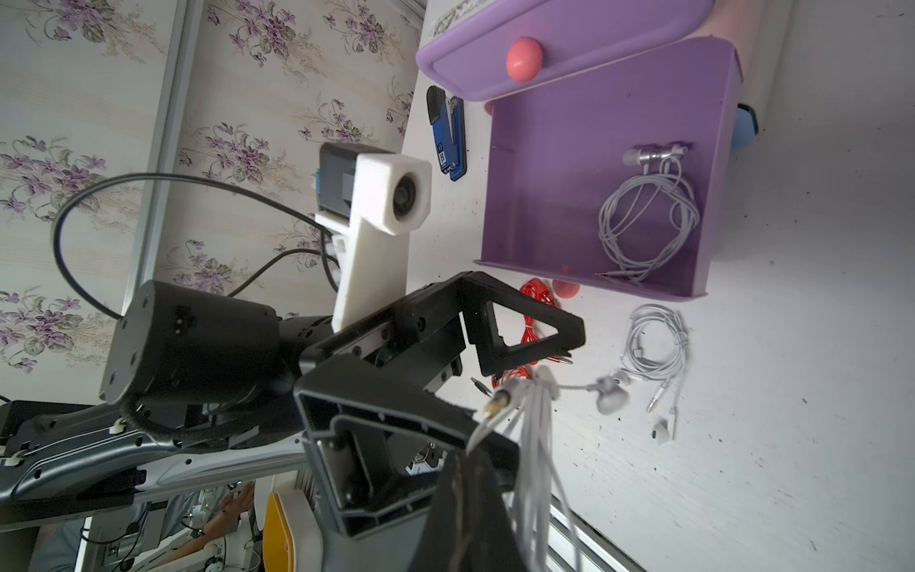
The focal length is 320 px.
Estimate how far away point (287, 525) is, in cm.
70.7
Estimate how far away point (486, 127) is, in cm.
51.6
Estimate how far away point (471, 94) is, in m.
0.278
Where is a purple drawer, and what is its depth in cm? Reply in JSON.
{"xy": [586, 32], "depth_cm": 18.8}
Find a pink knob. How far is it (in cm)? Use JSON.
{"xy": [525, 54], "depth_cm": 20.4}
